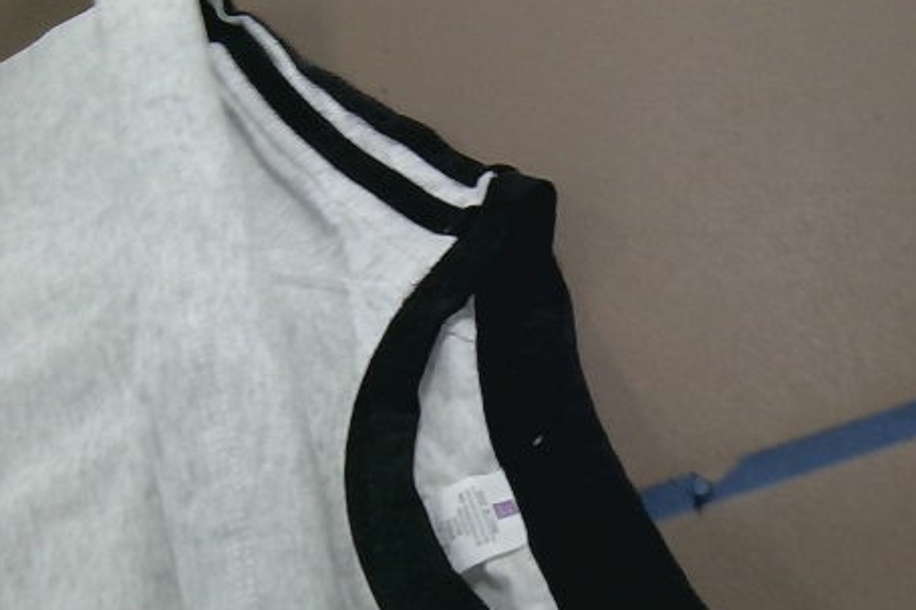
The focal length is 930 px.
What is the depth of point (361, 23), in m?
0.35
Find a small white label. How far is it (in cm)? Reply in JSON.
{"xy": [476, 518], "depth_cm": 22.9}
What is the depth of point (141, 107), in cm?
29.5
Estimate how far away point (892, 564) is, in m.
0.21
